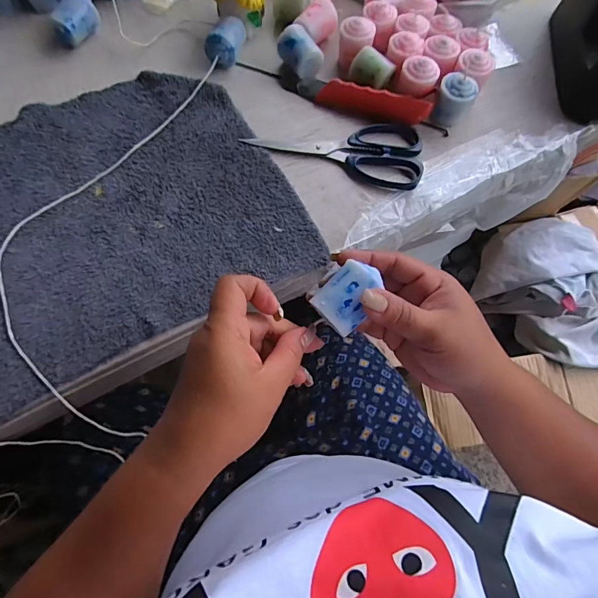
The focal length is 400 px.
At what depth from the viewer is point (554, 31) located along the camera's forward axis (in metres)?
0.49

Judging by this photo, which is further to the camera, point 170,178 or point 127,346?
point 170,178

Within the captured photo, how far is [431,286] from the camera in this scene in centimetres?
27.4

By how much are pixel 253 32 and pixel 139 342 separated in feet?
1.29

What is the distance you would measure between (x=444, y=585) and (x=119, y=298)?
0.977 ft

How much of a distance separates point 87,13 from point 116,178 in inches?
8.55

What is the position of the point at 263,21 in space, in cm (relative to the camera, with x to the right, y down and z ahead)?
(-4.3, -33.9, 48.2)

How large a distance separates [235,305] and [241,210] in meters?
0.16

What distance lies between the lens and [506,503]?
0.21 meters

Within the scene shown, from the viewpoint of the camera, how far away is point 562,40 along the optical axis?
0.46 m

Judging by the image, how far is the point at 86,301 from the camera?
332 millimetres

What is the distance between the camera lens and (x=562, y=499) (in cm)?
28.7

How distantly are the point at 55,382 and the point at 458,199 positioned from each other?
1.329 feet

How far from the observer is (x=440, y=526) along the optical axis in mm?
205

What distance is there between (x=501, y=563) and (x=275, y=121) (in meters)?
0.41

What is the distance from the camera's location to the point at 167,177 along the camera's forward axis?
386 millimetres

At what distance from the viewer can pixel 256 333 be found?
259 mm

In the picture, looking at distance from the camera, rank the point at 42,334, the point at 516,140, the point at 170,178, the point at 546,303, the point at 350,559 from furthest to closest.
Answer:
the point at 546,303, the point at 516,140, the point at 170,178, the point at 42,334, the point at 350,559

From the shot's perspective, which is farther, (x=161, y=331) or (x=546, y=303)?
(x=546, y=303)

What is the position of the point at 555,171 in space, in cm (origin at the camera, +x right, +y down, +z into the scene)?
(29.4, -14.6, 45.3)

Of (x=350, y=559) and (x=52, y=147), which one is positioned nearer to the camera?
(x=350, y=559)

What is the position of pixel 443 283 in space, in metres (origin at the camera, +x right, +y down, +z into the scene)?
(0.100, -0.011, 0.273)

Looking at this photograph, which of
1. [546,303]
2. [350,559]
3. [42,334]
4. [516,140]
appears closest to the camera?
[350,559]
